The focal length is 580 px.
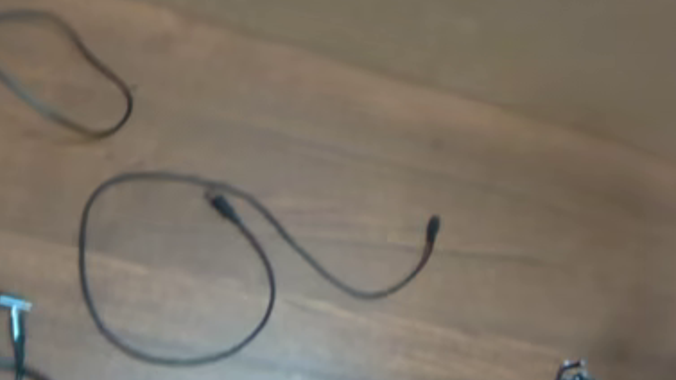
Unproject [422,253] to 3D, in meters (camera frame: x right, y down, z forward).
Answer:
(0.095, 0.074, 0.689)

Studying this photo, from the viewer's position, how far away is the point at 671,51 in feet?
2.691

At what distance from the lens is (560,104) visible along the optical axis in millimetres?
897

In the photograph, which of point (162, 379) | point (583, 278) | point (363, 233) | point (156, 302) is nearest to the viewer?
point (162, 379)

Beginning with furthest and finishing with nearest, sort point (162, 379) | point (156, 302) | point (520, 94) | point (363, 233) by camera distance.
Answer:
point (520, 94)
point (363, 233)
point (156, 302)
point (162, 379)

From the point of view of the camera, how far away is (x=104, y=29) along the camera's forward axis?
2.297ft

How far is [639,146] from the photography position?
96.5 cm

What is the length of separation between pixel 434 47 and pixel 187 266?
1.509 feet

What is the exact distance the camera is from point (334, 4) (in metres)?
0.762

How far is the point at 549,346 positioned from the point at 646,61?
42.1 centimetres

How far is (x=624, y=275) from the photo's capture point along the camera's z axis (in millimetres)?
793

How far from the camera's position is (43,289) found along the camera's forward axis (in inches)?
19.80

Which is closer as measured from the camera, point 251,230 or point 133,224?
point 133,224

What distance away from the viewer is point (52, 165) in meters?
0.574

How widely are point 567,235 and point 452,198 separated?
16.7 centimetres

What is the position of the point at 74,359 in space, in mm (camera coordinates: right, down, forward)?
(-228, 147, 481)

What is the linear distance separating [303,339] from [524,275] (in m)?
0.303

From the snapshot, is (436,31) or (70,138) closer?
(70,138)

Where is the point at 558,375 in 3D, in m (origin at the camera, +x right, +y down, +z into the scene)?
(0.239, 0.203, 0.663)

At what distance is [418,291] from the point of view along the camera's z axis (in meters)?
0.657

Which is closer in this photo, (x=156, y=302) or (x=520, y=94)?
(x=156, y=302)

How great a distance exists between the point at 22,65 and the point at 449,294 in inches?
21.59

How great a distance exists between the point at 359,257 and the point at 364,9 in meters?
0.329
